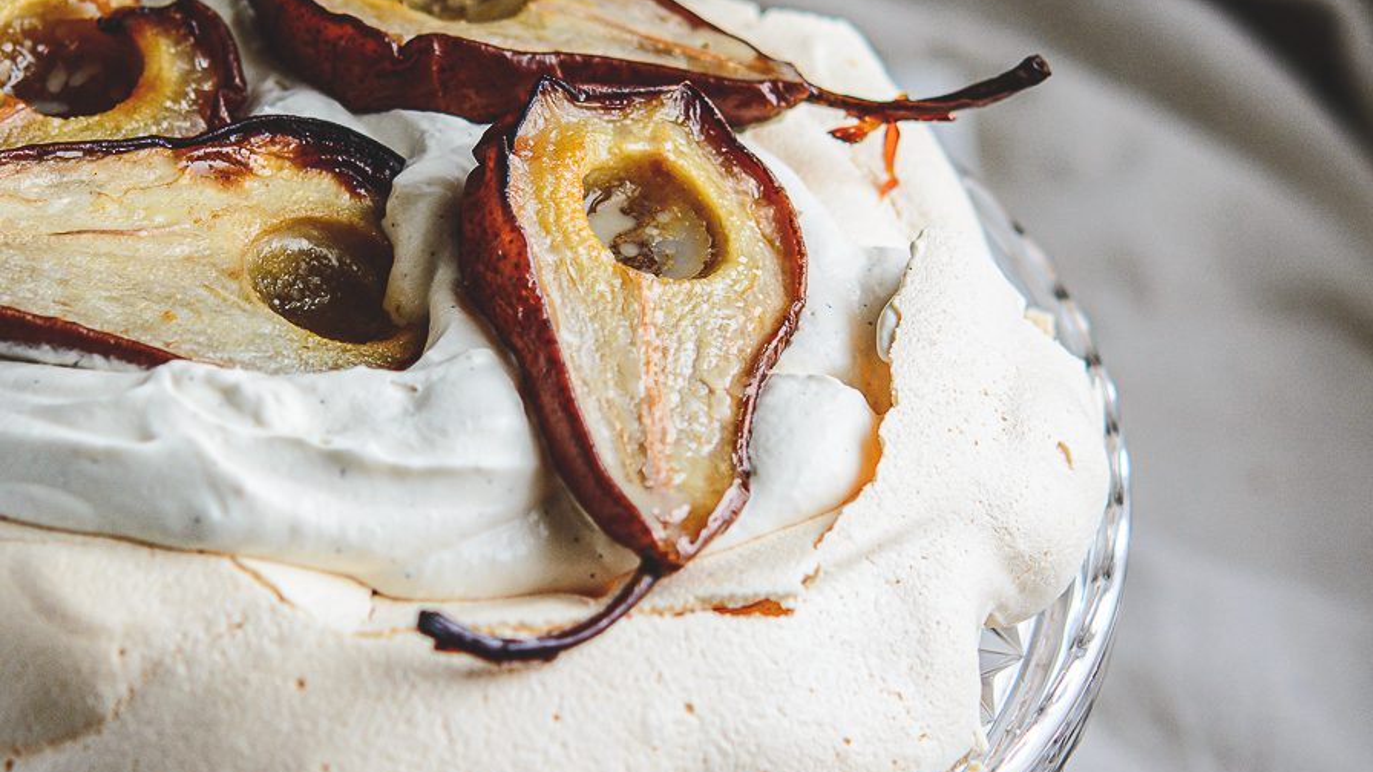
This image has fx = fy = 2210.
distance from camera to the roasted pear half near 518,23?
A. 31.8 cm
B. 60.8 cm
A
